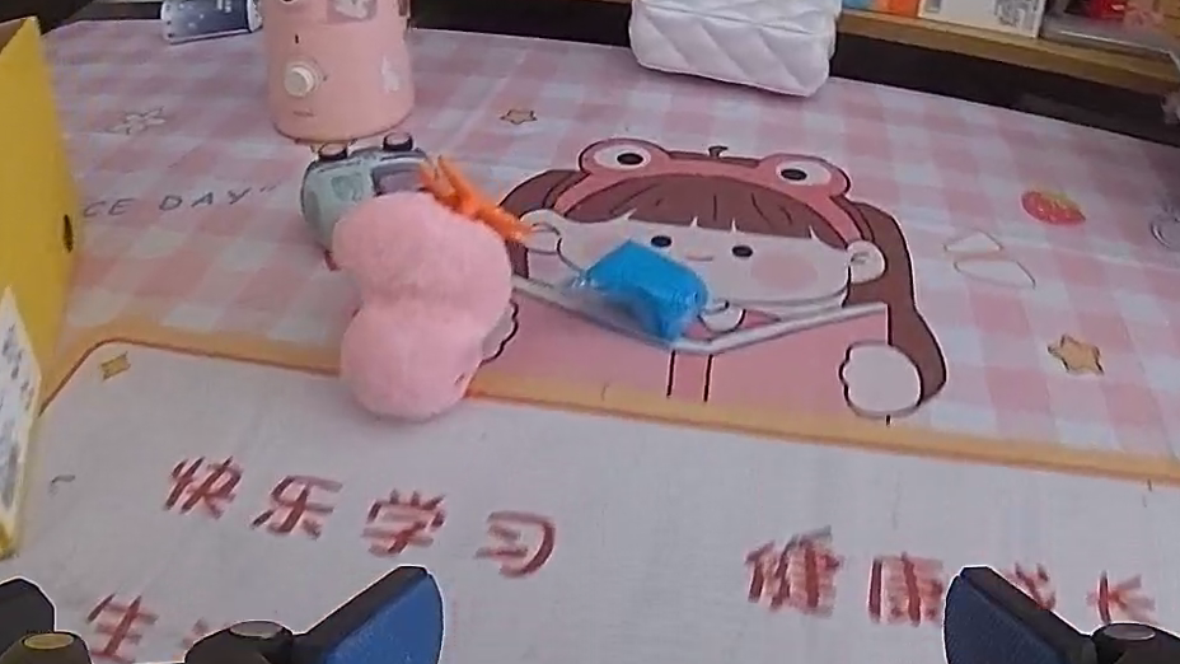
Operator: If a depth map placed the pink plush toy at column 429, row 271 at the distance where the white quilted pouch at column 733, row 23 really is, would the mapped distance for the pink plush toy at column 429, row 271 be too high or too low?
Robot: Too high
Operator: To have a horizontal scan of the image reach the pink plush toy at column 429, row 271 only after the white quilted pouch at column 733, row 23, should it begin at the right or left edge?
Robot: Right
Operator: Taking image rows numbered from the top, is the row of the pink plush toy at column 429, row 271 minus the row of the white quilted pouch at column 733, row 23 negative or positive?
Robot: Positive
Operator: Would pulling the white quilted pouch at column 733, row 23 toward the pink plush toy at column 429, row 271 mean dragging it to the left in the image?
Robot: Yes
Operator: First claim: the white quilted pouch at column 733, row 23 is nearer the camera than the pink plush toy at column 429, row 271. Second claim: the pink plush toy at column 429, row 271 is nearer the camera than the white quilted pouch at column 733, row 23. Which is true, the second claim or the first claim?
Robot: The second claim
